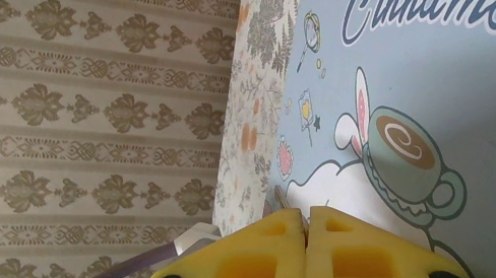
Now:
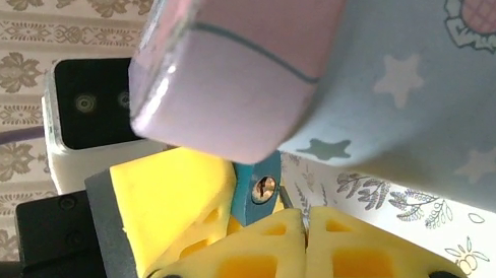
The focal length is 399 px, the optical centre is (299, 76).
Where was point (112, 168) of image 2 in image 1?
out of view
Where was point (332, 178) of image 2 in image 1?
hidden
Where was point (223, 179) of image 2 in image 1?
out of view
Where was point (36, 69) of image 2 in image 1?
[72, 18]
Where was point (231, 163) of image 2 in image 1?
out of view
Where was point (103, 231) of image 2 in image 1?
out of view
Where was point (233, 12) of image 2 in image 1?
out of view
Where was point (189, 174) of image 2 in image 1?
out of view
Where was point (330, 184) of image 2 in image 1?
hidden
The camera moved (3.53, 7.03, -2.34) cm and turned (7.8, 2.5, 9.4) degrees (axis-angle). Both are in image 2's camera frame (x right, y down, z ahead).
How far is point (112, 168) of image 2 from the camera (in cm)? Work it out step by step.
Same point in image 1: out of view, so can't triangulate
Estimated depth ≈ 11.9 cm
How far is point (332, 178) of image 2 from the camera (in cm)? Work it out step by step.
Same point in image 1: hidden, so can't triangulate
Estimated depth ≈ 22.8 cm
